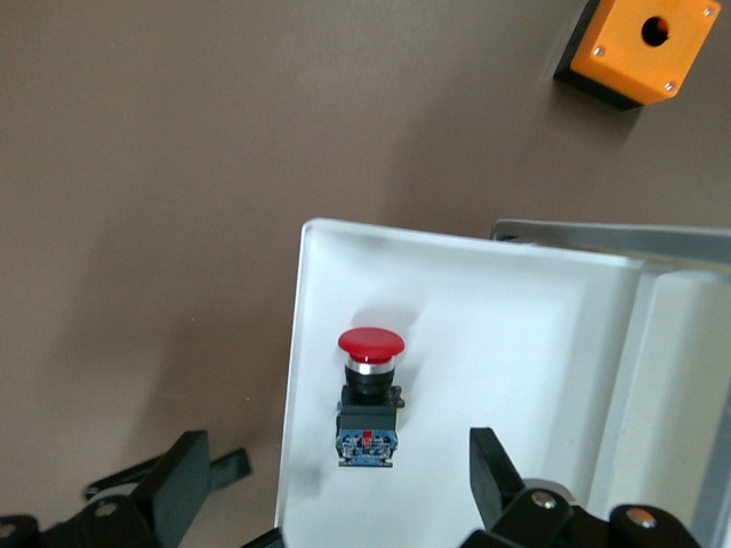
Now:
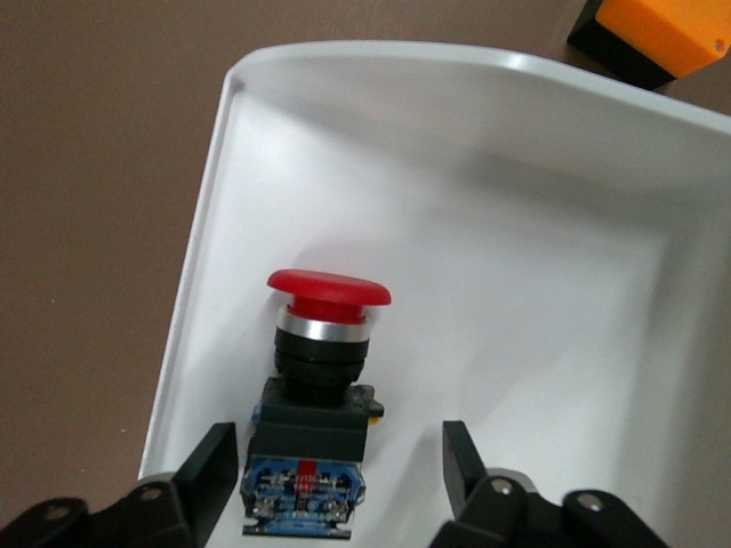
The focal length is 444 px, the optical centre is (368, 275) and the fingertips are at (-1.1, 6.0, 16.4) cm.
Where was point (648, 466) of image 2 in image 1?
[576, 420]
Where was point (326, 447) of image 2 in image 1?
[376, 424]
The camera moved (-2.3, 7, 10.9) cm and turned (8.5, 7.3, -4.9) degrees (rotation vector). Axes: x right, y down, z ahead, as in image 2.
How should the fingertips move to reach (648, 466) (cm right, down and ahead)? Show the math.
In image 1: (576, 420)
Lens distortion: small
Corrected for the turn = (576, 420) rotated by (-8.5, -7.3, 4.9) degrees = (505, 503)
Parallax in x = 505 − 648 = -143 px
Pixels from centre = 505 − 368 = 137 px
Depth = (focal length × move right − pixels from centre × move ahead) / parallax = (444 × (-2.3) − 137 × 10.9) / (-143) = (-1021.2 − 1493.3) / (-143) = -2514.5 / (-143) = 17.6 cm
Right of the camera ≈ 11.3 cm
Down from the camera ≈ 7.7 cm
From the fingertips = (right, down, depth) − fingertips = (11.3, 7.7, 17.6) − (-1.1, 6.0, 16.4) = (12.4, 1.7, 1.2) cm
Between the fingers? no
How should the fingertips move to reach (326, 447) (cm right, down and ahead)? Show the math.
In image 1: (376, 424)
Lens distortion: small
Corrected for the turn = (376, 424) rotated by (-8.5, -7.3, 4.9) degrees = (301, 501)
Parallax in y = 501 − 447 = 54 px
Pixels from centre = 501 − 275 = 226 px
Depth = (focal length × move down − pixels from centre × move ahead) / parallax = (444 × 7 − 226 × 10.9) / 54 = (3108 − 2463.4) / 54 = 644.6 / 54 = 11.9 cm
Right of the camera = (x − centre x) × depth / focal length = (326 − 368) × 11.9 / 444 = -1.1 cm
Down from the camera = (y − centre y) × depth / focal length = (447 − 275) × 11.9 / 444 = 4.6 cm
From the fingertips = (right, down, depth) − fingertips = (-1.1, 4.6, 11.9) − (-1.1, 6.0, 16.4) = (0.0, -1.4, -4.5) cm
Between the fingers? maybe
